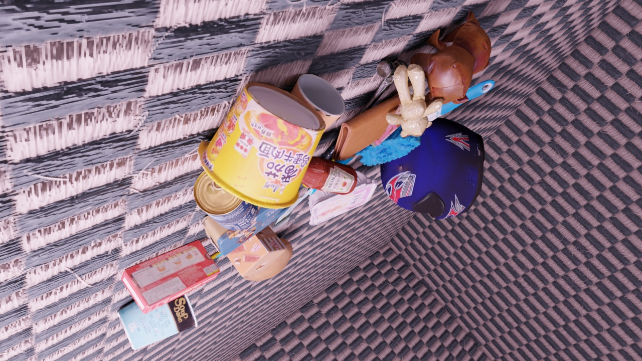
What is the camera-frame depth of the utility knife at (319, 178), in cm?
89.1
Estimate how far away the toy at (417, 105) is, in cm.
82.2
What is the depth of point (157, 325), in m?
0.82
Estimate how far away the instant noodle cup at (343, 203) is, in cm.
113.1
